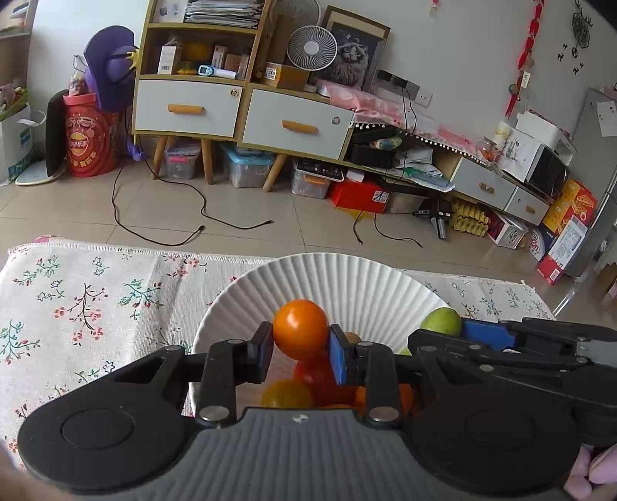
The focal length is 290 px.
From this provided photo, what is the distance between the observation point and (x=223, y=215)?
898 millimetres

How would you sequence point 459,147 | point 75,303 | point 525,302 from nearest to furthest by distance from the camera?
point 75,303 → point 525,302 → point 459,147

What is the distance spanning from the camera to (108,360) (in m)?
0.153

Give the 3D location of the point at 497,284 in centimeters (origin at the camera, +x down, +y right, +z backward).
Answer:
(3.2, 30.0, -36.1)

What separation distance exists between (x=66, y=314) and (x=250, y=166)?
929 mm

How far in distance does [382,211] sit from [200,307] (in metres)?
1.087

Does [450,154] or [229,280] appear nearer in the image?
[229,280]

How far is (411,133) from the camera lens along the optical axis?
955 millimetres

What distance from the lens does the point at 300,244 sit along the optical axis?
88.2 centimetres

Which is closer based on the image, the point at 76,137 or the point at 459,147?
the point at 76,137

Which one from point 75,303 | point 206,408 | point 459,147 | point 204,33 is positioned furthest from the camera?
point 459,147

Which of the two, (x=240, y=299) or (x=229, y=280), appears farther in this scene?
(x=229, y=280)

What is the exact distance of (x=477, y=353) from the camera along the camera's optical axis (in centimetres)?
11.7

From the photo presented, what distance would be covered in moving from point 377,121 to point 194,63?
68.3cm

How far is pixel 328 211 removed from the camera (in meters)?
1.085

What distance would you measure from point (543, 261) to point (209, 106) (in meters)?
2.010

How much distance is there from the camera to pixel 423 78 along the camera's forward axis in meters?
1.043

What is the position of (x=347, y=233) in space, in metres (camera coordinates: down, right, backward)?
(-0.106, 0.166, -0.998)

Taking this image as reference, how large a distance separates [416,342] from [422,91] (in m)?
1.363

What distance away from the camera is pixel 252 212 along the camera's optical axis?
37.35 inches

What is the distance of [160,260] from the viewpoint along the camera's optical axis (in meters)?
0.230

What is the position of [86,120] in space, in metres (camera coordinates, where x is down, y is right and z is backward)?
(-0.520, -0.774, -0.729)

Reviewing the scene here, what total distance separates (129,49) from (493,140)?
5.786ft
